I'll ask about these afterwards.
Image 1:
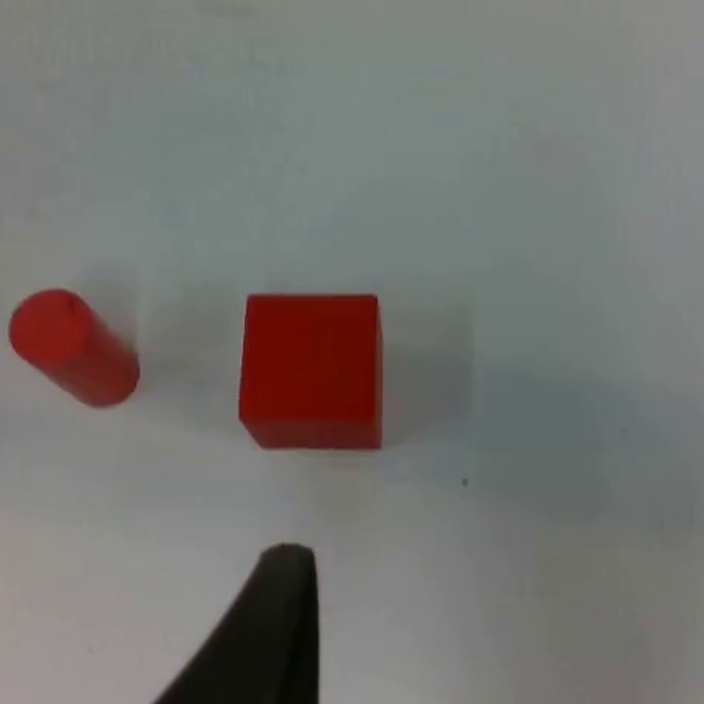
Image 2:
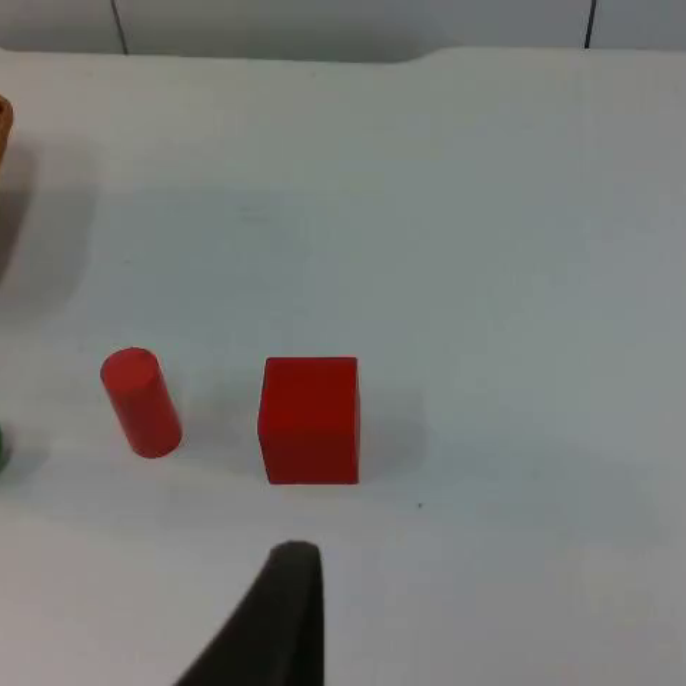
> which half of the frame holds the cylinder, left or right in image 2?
Left.
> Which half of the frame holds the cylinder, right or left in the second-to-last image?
Left.
